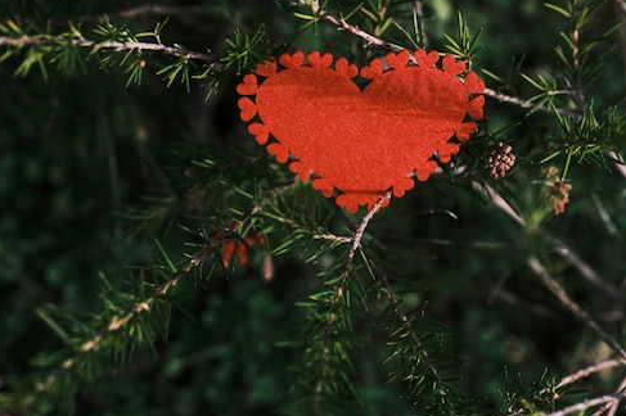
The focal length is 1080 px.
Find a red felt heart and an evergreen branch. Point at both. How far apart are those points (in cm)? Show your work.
Red felt heart: at (363, 120), depth ≈ 44.5 cm
Evergreen branch: at (111, 333), depth ≈ 45.4 cm
Gap across the image ≈ 13.9 cm
Depth gap = 45.4 − 44.5 = 0.9 cm
Straight-line distance = √(gap across the image² + depth gap²) = √(13.9² + 0.9²) = 13.9 cm
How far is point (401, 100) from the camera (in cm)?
44.3
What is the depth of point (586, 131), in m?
0.427
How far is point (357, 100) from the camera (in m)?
0.445
